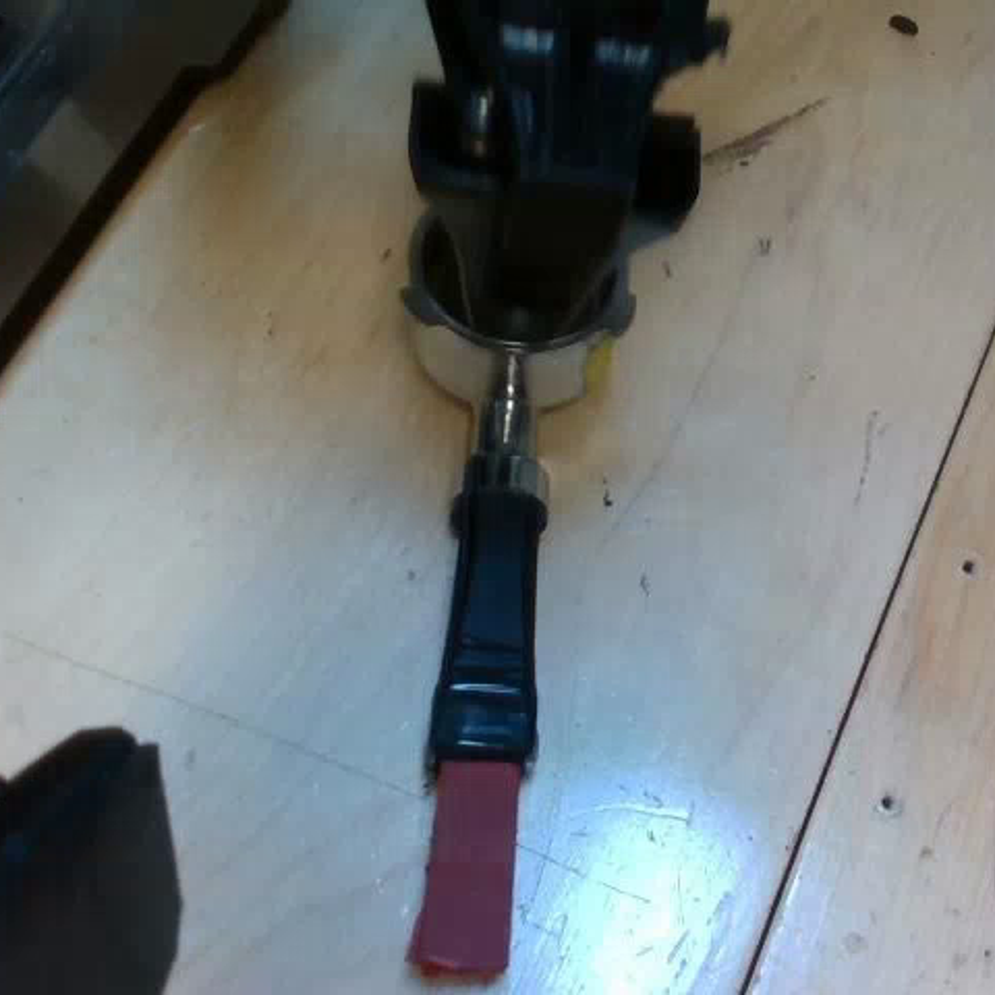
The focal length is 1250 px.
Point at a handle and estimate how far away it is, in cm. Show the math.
Position in the image: (484, 714)
Edges: (482, 759), (494, 484)
Apparent size = sqrt((494 - 482)^2 + (759 - 484)^2) = 275 px
True size ≈ 7.1 cm
Distance from the camera = focal length * true size / apparent size = 1250 * 7.1 / 275 = 32.3 cm
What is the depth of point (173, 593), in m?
0.338
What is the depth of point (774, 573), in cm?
34.2
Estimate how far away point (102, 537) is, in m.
0.344
